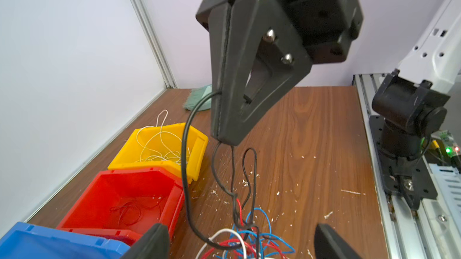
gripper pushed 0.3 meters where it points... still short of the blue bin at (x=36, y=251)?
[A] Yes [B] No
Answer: [B]
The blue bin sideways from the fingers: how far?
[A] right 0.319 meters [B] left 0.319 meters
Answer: [B]
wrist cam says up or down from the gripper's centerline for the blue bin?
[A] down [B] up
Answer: [A]
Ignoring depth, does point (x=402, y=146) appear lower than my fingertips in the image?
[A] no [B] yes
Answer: [A]
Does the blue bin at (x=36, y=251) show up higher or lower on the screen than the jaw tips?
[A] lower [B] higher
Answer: [A]
